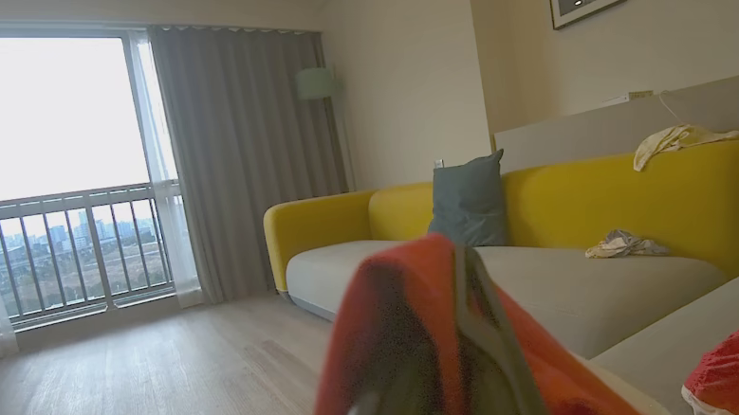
What distance separates the spot at (685, 54) from the camera? (Unit: m) Tell me briefly.
=> Seen from the camera, the spot at (685, 54) lies at a depth of 1.62m.
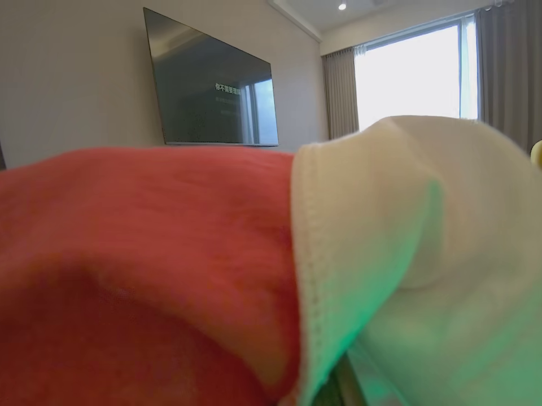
What distance separates the spot at (534, 76) from the camera? (Unit: m) Tell me briefly.
=> Seen from the camera, the spot at (534, 76) lies at a depth of 2.44m.
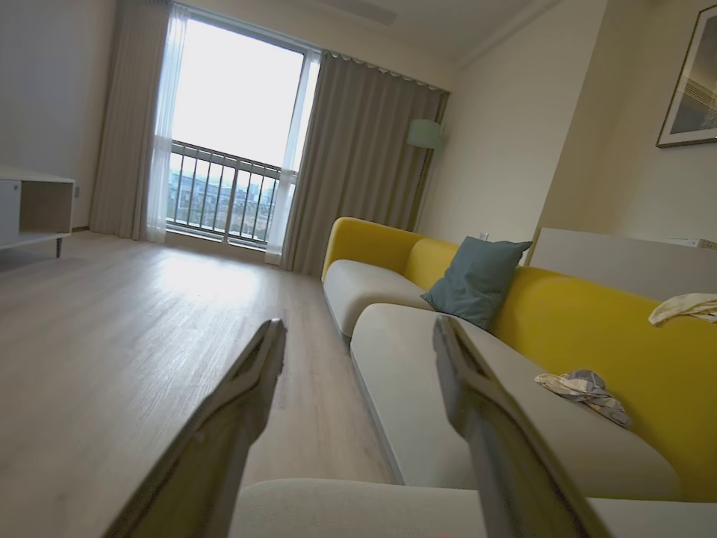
What distance separates the spot at (515, 26) from the camera? (Unit: m) Tell me briefly.
=> Seen from the camera, the spot at (515, 26) lies at a depth of 2.46m.
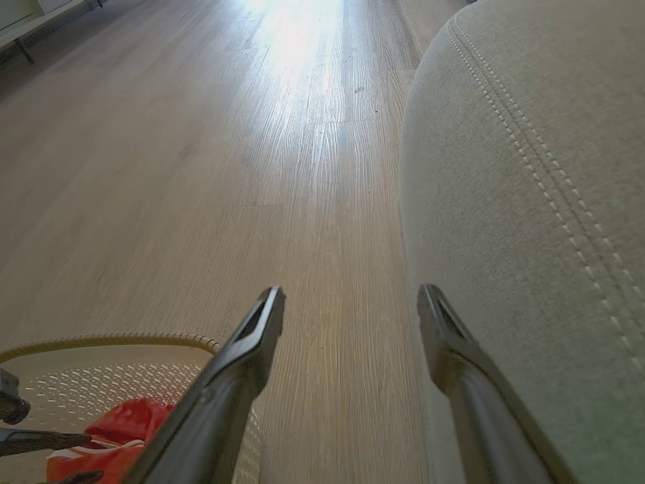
What distance separates the spot at (453, 152) from the camera? (Unit: m) Tell me briefly.
=> Seen from the camera, the spot at (453, 152) lies at a depth of 0.23m.
